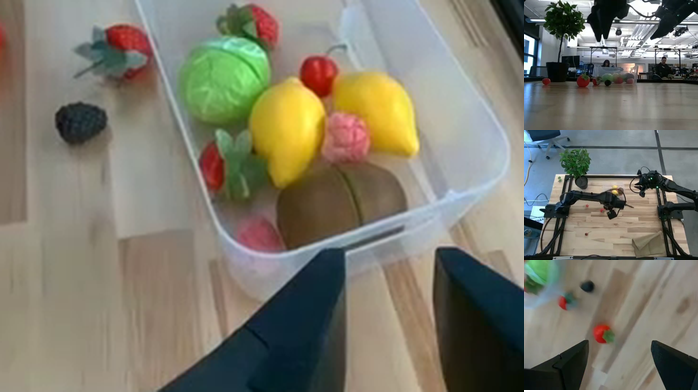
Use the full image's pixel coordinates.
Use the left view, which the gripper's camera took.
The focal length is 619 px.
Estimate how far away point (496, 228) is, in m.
0.351
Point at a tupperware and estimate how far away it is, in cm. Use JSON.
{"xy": [434, 82], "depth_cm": 34.9}
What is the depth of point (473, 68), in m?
0.411
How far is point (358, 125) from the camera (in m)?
0.322
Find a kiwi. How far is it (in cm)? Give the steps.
Location: (339, 201)
Edges: (276, 219), (396, 176)
Size in the image = sqrt((396 - 276)^2 + (219 - 176)^2) = 127 px
Physical size ≈ 6.5 cm
Depth = focal length * physical size / size in the image = 619 * 6.5 / 127 = 31.7 cm
